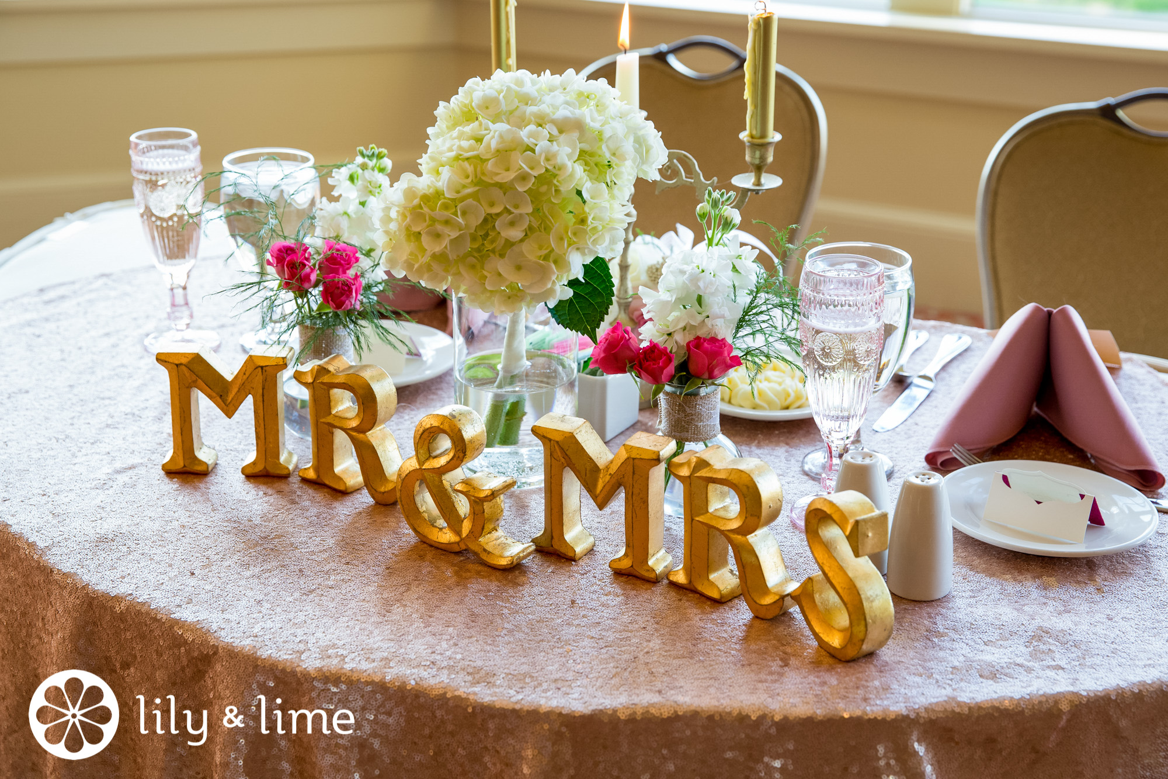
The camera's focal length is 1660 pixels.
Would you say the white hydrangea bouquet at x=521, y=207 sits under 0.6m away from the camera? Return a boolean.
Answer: false
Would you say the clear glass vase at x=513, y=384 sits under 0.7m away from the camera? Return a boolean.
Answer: false
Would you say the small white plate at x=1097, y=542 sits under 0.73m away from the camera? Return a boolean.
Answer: false
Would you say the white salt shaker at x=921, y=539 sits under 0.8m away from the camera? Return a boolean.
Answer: false
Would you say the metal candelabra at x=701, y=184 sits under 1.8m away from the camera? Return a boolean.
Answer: true
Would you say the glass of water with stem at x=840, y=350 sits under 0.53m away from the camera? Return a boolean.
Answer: false
